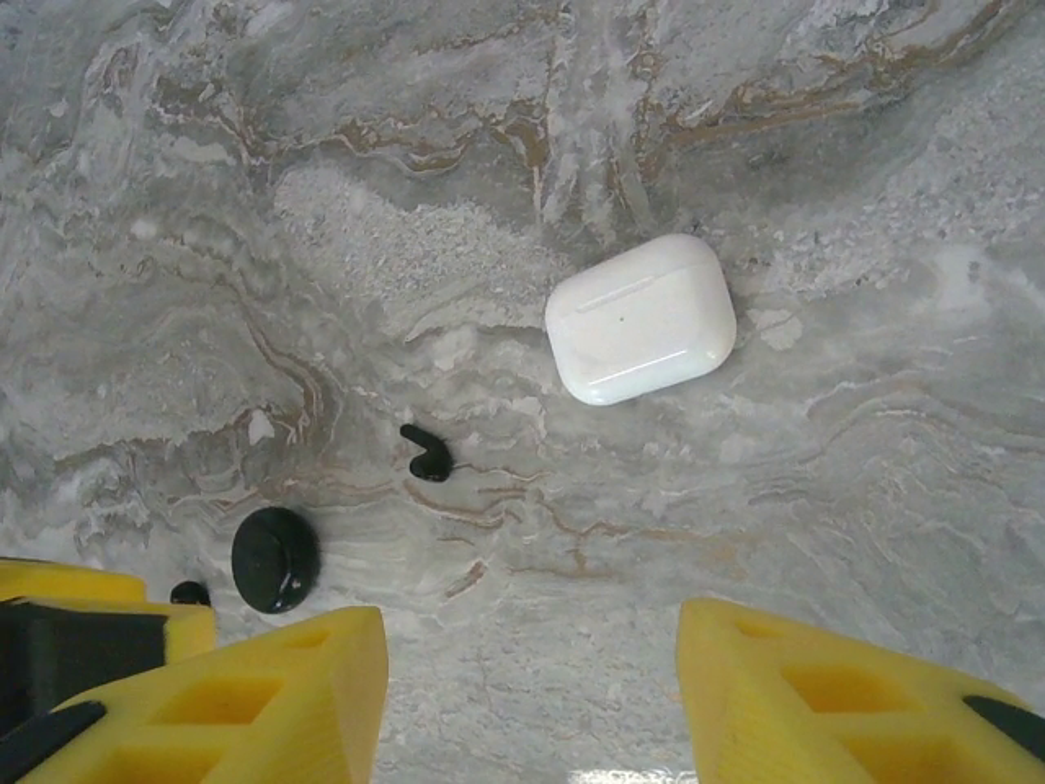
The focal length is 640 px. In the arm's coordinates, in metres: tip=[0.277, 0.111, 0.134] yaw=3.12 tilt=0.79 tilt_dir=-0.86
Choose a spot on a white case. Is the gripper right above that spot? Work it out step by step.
White case: at (639, 317)
Where the gripper would land: (753, 542)
Offset right in the picture ≈ -0.025 m
Offset up in the picture ≈ 0.067 m
Picture right, in the arm's axes = (cos(yaw), sin(yaw)) = (cos(3.12), sin(3.12)) = (-1.000, 0.022)
Picture up, in the arm's axes = (-sin(yaw), cos(yaw)) = (-0.022, -1.000)
Move = offset right · picture right + offset up · picture up = -0.025 · (-1.000, 0.022) + 0.067 · (-0.022, -1.000) = (0.024, -0.068) m
Goal = tip + move = (0.277, 0.111) + (0.024, -0.068) = (0.301, 0.043) m
Distance to move = √(0.024² + (-0.068)²) = 0.072 m
Lined up (within 0.02 m)? 0.072 ≥ 0.02, so no
